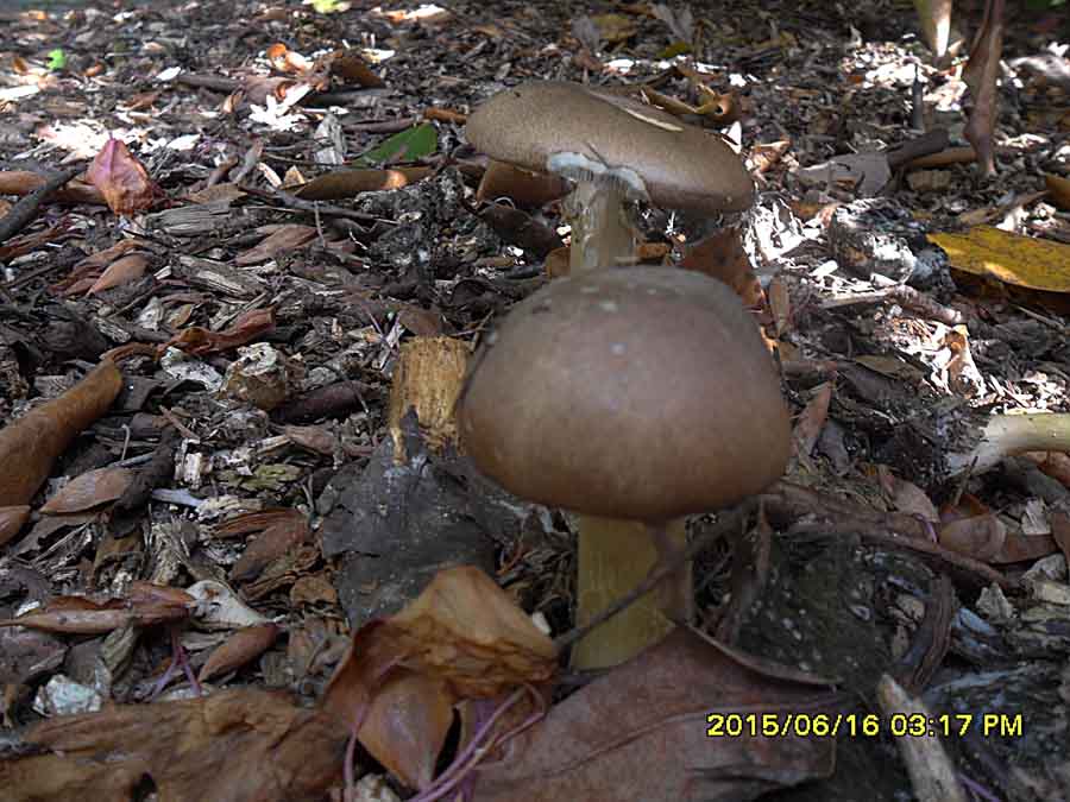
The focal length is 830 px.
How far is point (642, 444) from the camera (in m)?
0.198
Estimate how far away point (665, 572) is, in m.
0.229
